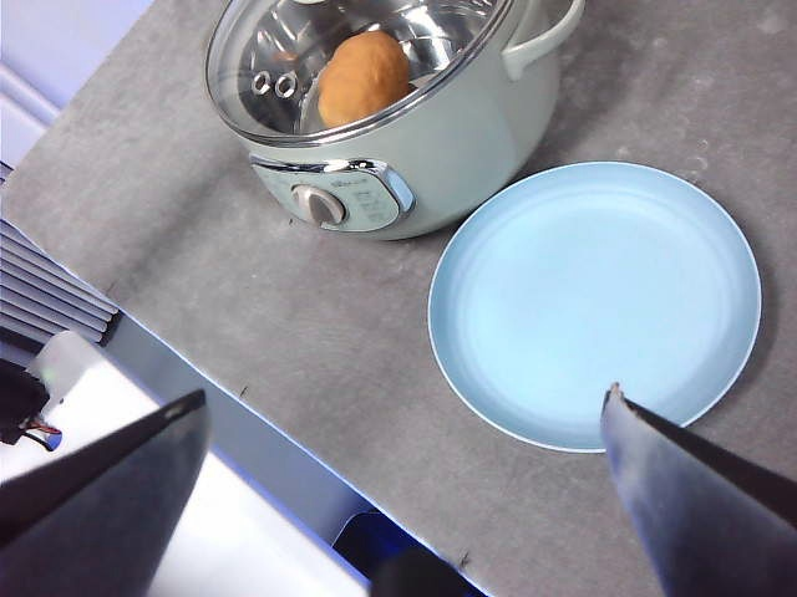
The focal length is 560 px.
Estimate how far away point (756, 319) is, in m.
0.31
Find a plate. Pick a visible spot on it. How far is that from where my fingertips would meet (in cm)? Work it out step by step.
Where the fingertips would meet: pixel (407, 404), depth: about 13.4 cm
Plate: pixel (599, 274), depth: about 37.8 cm
Ahead = object depth - fingertip depth = 37.8 - 13.4 = 24.4 cm
Right of the fingertips: about 12.8 cm
Down from the fingertips: about -4.1 cm
Distance = sqrt(ahead^2 + right^2 + down^2) = sqrt(24.4^2 + 12.8^2 + (-4.1)^2) = 27.9 cm
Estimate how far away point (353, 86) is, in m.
0.40
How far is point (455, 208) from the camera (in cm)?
40.3
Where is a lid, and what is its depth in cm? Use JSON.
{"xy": [269, 52], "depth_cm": 45.4}
